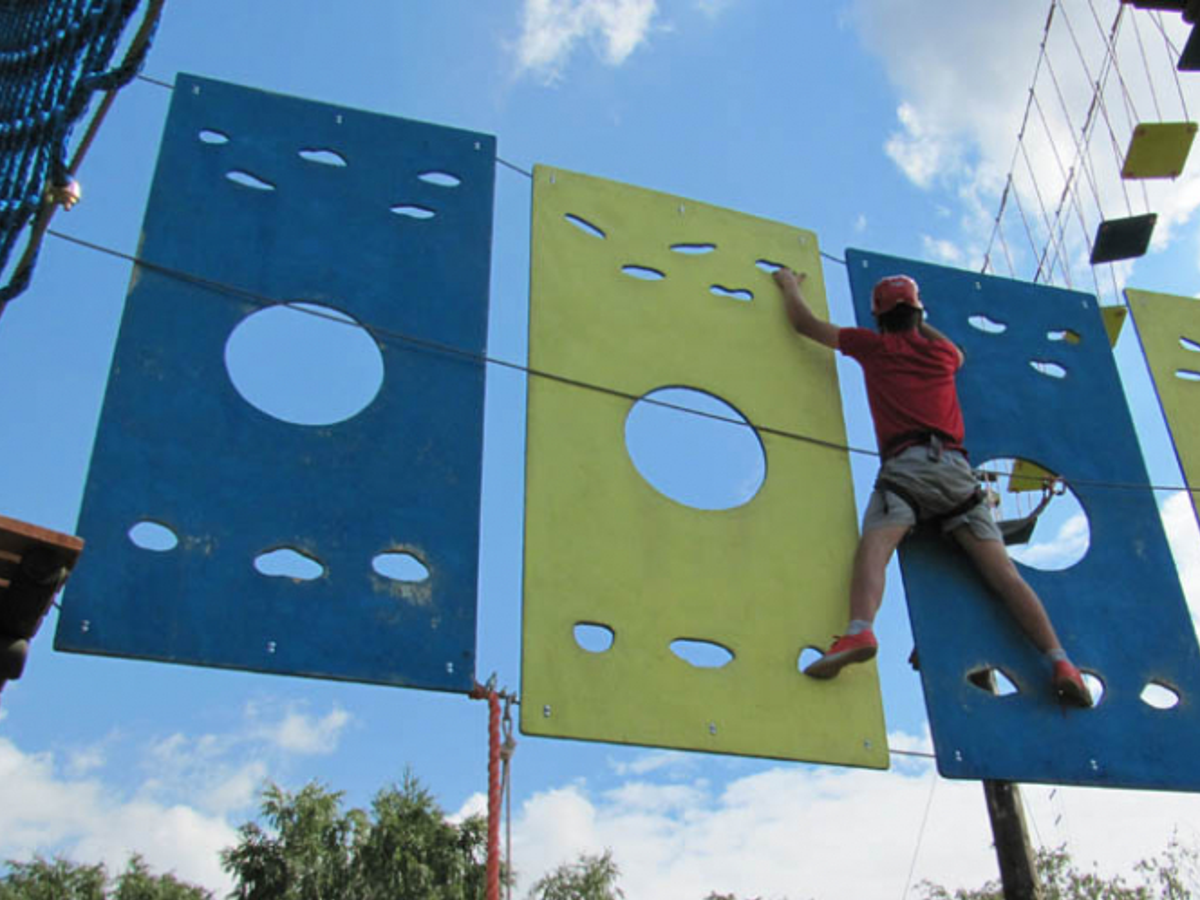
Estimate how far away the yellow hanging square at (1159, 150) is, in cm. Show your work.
Edges: (1122, 179), (1196, 124)
Actual span: about 35.6 cm
Span in pixels = sqrt((1196 - 1122)^2 + (179 - 124)^2) = 92 px
Focal length: about 1240 px
Distance = focal length * actual span / span in pixels = 1240 * 35.6 / 92 = 479.8 cm
